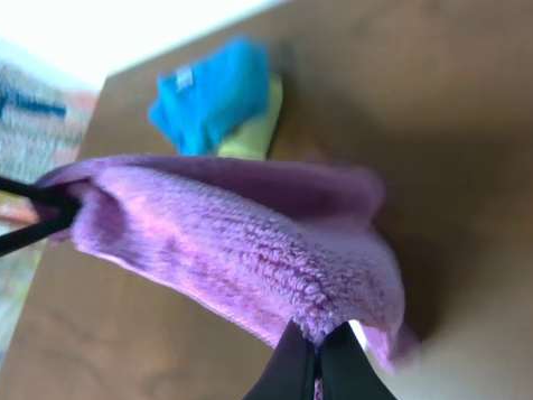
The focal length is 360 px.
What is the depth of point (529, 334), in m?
0.248
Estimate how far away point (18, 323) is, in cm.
73.2
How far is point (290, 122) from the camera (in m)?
0.451
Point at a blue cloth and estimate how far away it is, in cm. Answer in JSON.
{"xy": [214, 94], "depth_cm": 44.5}
